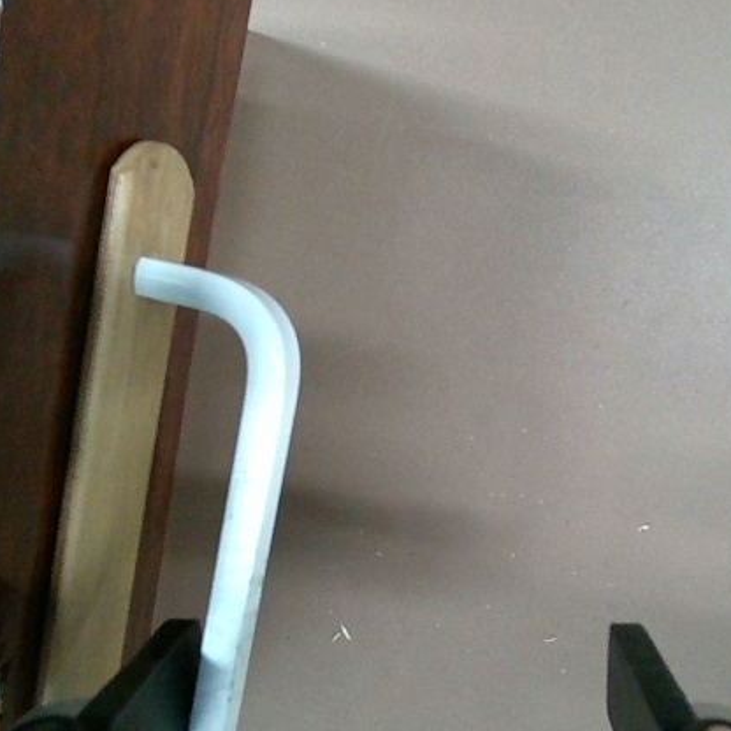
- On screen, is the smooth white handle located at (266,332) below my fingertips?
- No
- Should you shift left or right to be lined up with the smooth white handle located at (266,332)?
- Left
